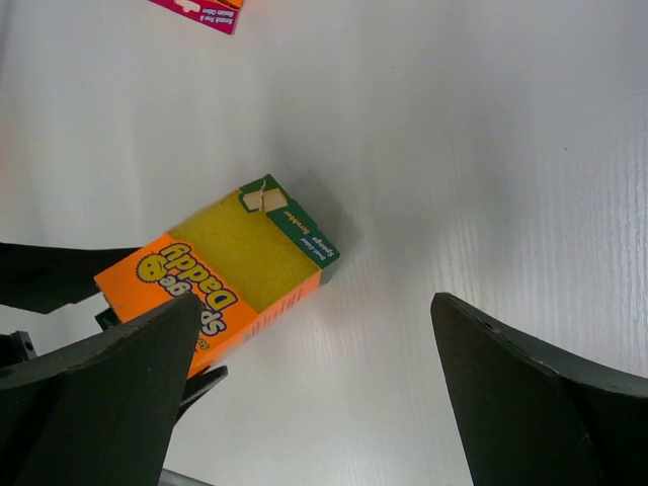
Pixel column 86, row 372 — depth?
Around 8.0 cm.
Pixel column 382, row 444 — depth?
Around 27.3 cm.
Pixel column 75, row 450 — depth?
Around 7.7 cm.
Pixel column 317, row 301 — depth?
Around 28.0 cm.
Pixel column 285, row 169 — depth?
Around 27.5 cm.
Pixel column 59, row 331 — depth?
Around 46.2 cm.
